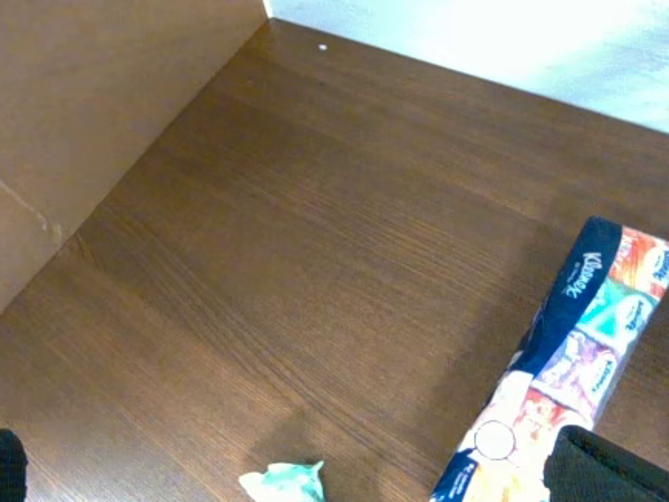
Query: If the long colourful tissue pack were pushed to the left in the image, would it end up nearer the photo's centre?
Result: Yes
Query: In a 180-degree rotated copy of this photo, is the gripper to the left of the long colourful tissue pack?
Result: No
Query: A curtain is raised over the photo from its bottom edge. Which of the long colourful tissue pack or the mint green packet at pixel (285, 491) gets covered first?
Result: The mint green packet
